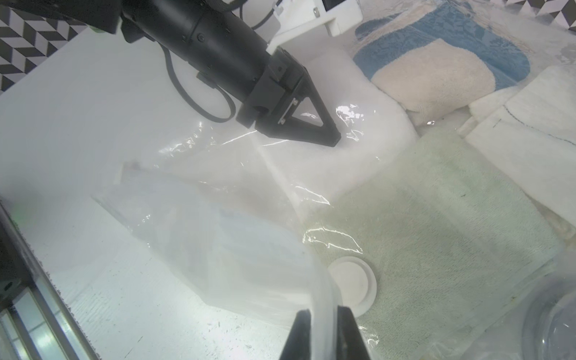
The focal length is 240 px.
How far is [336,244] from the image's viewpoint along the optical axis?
25.8 centimetres

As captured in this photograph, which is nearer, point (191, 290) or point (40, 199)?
point (191, 290)

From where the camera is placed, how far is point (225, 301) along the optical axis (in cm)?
27.5

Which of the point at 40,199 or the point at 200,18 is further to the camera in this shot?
the point at 40,199

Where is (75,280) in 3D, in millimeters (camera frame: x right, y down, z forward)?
(-263, 116, 316)

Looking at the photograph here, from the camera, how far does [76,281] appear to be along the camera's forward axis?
31.6 cm

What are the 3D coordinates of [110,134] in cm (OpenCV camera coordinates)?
(-27.6, -6.6, 39.2)

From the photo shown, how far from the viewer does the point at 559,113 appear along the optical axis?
0.890ft

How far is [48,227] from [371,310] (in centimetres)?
43.0

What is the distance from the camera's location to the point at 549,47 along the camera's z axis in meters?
0.328

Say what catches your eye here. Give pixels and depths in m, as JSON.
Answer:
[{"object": "pale green towel", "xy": [451, 224], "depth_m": 0.240}, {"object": "beige towel", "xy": [433, 77], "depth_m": 0.308}]

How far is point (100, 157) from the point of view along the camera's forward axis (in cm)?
37.9

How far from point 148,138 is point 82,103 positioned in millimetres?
161

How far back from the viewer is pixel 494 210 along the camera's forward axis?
0.776ft

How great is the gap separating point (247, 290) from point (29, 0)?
267mm

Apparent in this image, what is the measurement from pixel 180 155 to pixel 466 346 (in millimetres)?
386

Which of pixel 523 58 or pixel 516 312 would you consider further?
pixel 523 58

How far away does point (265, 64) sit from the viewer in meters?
0.212
